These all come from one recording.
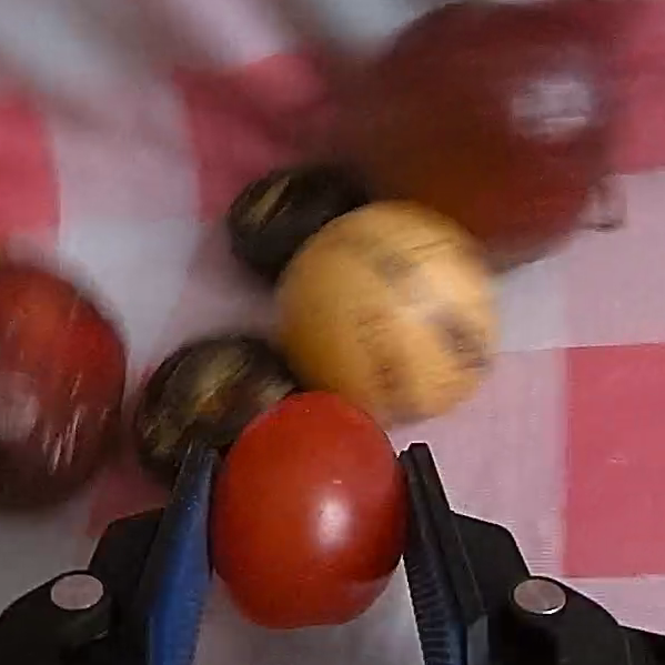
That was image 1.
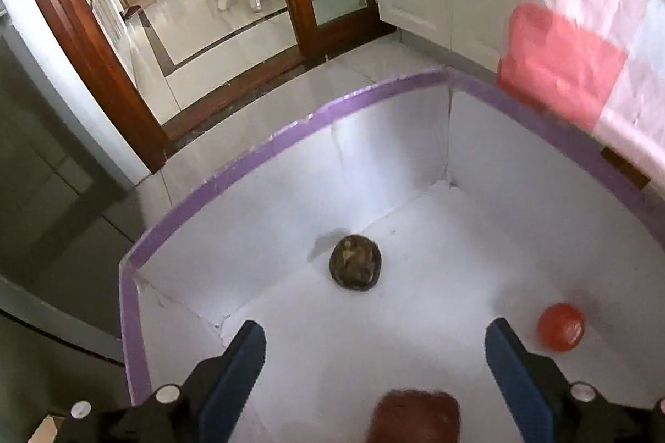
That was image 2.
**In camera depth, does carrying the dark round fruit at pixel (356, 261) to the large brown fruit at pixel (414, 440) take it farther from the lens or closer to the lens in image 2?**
closer

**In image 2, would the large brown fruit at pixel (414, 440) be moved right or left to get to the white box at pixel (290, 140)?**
left

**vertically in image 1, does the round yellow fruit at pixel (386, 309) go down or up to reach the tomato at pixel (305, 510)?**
down

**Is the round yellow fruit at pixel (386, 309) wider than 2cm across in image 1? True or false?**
True.

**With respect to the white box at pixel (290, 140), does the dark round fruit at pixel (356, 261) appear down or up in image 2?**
down

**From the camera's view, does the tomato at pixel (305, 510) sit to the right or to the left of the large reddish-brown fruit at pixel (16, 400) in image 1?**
right

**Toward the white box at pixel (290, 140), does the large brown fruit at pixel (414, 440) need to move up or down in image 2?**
up

